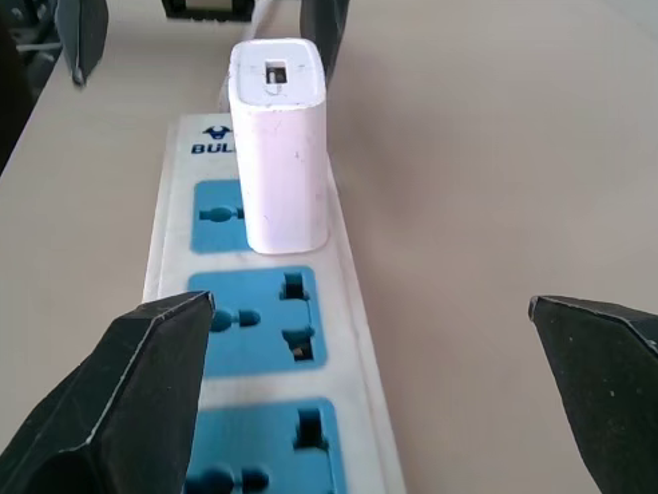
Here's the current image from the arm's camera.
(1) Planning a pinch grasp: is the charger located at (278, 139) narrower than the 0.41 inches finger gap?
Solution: No
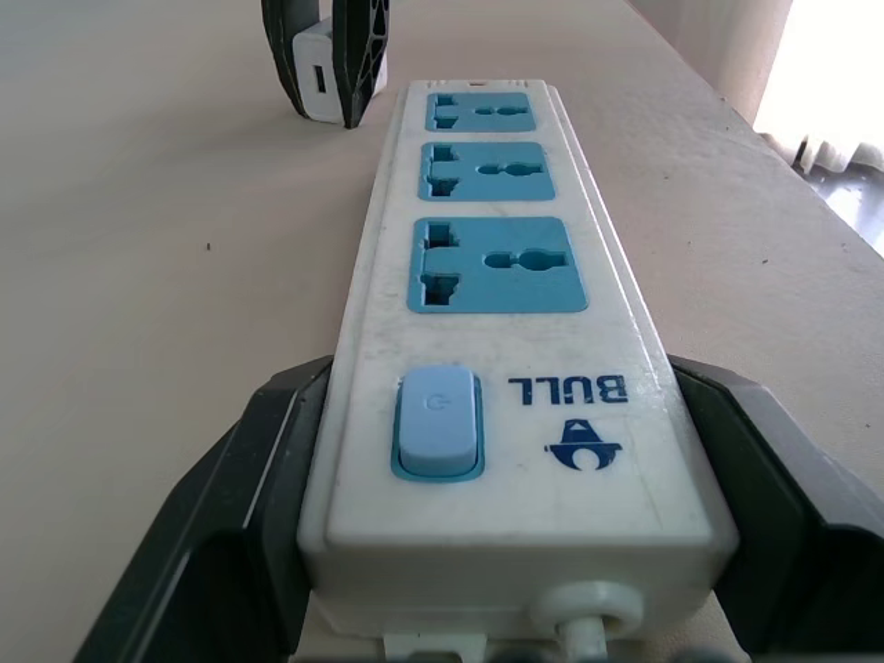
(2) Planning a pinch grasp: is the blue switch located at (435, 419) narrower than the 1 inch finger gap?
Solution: Yes
